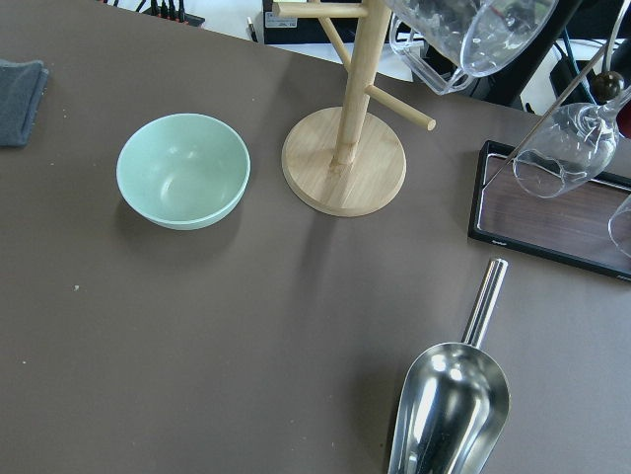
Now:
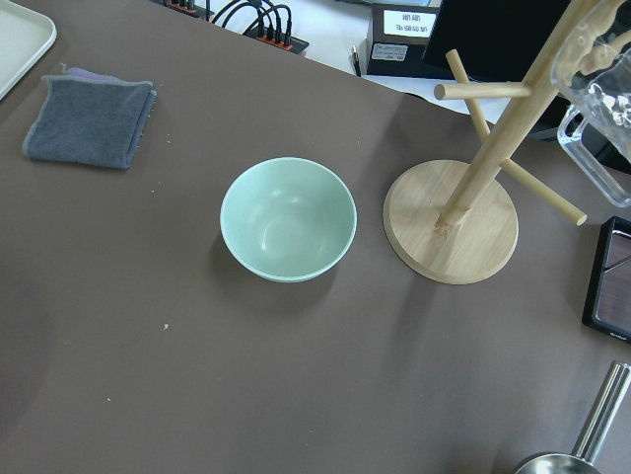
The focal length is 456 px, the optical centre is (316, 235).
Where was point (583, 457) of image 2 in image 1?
[470, 343]
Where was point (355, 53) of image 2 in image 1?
[251, 25]
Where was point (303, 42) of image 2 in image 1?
[198, 18]
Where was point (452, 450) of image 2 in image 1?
[360, 361]
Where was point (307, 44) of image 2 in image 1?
[203, 20]
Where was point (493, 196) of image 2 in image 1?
[380, 134]
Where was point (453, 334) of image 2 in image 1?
[353, 260]
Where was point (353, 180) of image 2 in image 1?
[251, 135]
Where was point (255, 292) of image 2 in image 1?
[164, 245]
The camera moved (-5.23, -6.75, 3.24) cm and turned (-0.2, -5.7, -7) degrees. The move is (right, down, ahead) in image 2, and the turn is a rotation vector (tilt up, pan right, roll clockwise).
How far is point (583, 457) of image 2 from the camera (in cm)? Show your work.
Same point in image 1: (470, 343)
Lens distortion: small
With the camera's turn undone = (470, 343) rotated by (0.2, 5.7, 7) degrees = (507, 367)
Parallax in y = 367 - 457 = -90 px
Pixels from centre = 367 - 235 = 132 px
Depth = (focal length * move down - pixels from centre * move ahead) / parallax = (456 * (-6.75) - 132 * 3.24) / (-90) = (-3078 - 427.68) / (-90) = -3505.68 / (-90) = 39.0 cm
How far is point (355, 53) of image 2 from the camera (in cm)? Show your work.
Same point in image 1: (251, 25)
Lens distortion: small
With the camera's turn undone = (251, 25) rotated by (0.2, 5.7, 7) degrees = (323, 21)
Parallax in x = 323 - 355 = -32 px
Pixels from centre = 323 - 316 = 7 px
Depth = (focal length * move right - pixels from centre * move ahead) / parallax = (456 * (-5.23) - 7 * 3.24) / (-32) = (-2384.88 - 22.68) / (-32) = -2407.56 / (-32) = 75.2 cm
